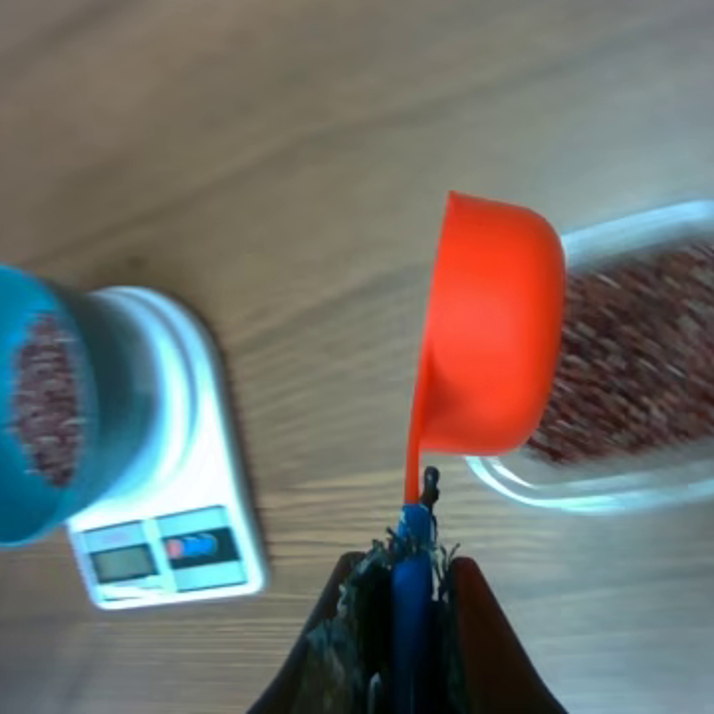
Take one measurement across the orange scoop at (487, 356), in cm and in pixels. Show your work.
Real span ~ 3.0 cm
Edges: (423, 346), (554, 367)
Span in pixels = sqrt((554 - 423)**2 + (367 - 346)**2) = 133 px
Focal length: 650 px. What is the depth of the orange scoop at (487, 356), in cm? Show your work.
Distance = focal length * real span / span in pixels = 650 * 3.0 / 133 = 14.7 cm
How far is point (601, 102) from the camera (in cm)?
33.8
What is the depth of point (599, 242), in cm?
27.5
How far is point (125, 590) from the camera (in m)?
0.458
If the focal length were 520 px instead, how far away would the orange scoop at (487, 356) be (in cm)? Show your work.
Distance = focal length * real span / span in pixels = 520 * 3.0 / 133 = 11.7 cm
